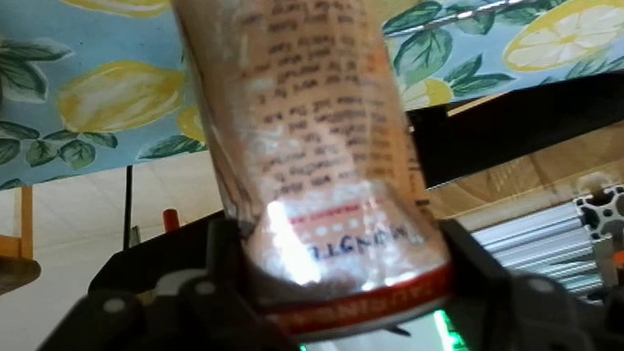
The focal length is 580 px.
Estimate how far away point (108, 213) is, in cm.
244.4
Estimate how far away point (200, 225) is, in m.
0.62
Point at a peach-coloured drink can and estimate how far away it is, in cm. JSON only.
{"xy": [309, 142], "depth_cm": 13.9}
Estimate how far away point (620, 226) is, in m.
0.45
